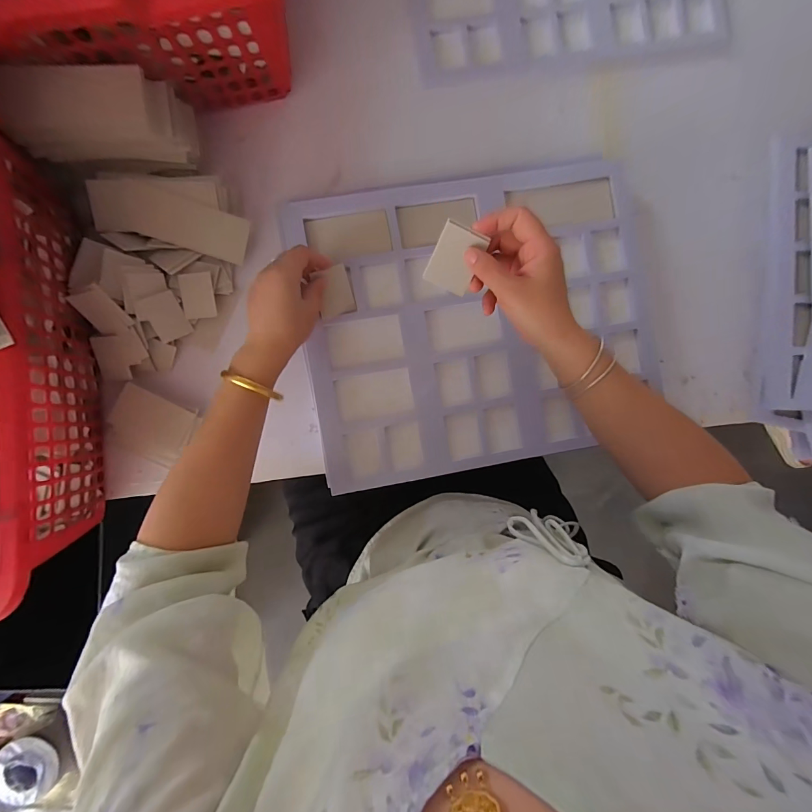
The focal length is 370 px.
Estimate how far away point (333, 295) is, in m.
0.434
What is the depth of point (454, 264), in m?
0.344
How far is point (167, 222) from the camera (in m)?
0.442
